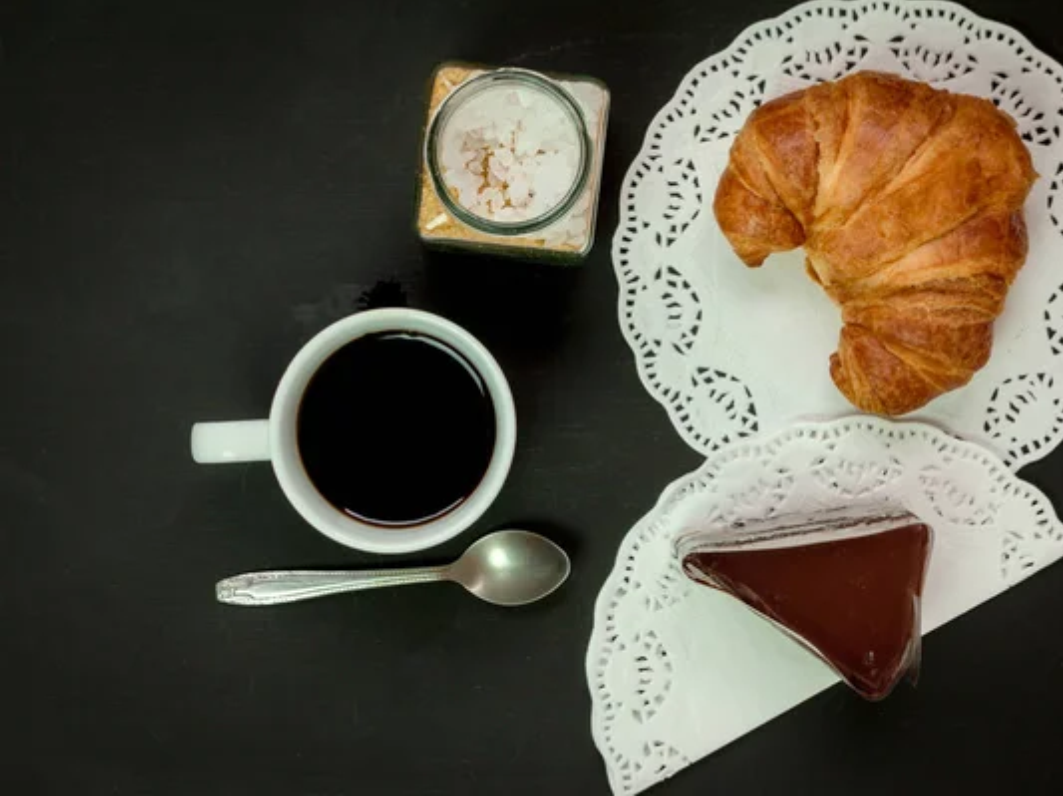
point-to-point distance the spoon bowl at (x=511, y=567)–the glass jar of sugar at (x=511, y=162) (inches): 6.1
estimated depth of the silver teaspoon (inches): 27.1
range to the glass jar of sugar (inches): 25.6
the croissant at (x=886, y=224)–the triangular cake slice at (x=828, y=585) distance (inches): 5.2
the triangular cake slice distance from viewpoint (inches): 25.5
